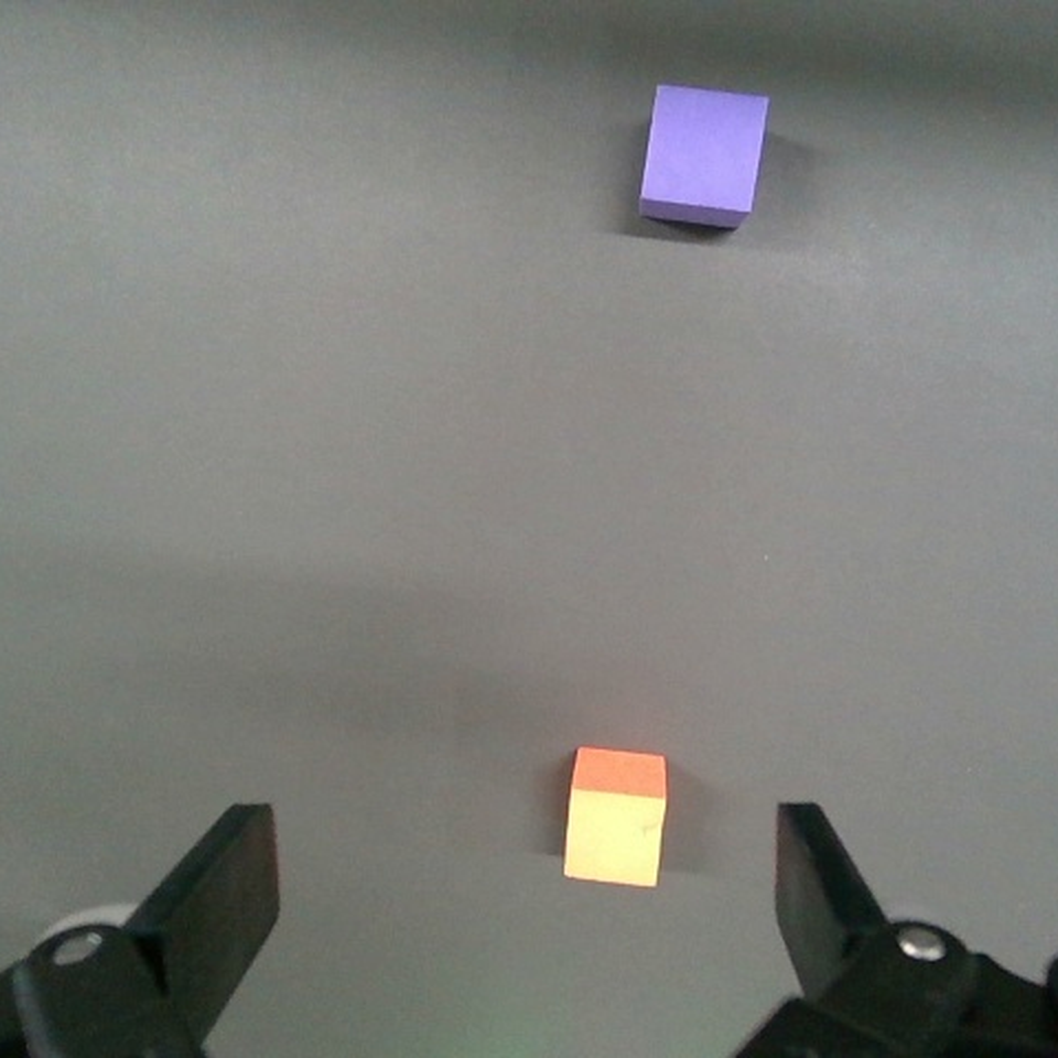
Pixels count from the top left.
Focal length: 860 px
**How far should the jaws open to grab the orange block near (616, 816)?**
2.4 in

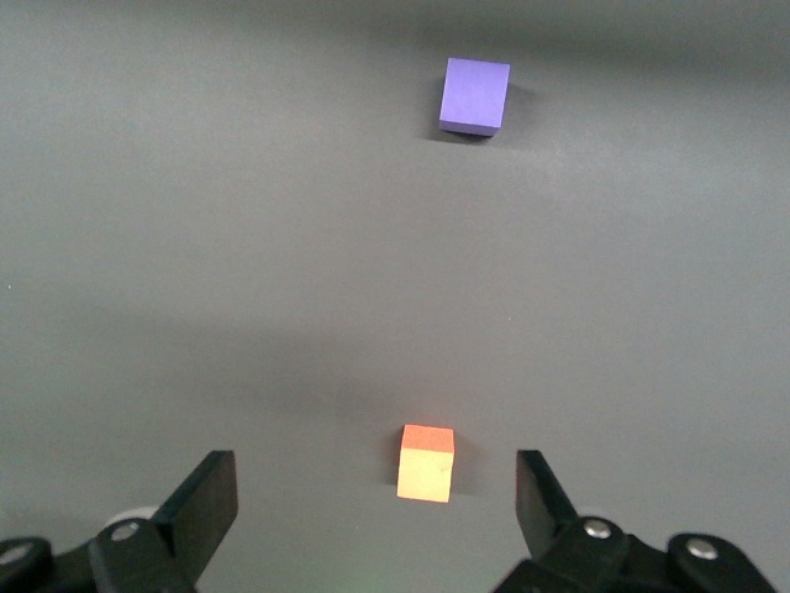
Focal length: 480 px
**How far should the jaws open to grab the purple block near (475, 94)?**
2.5 in

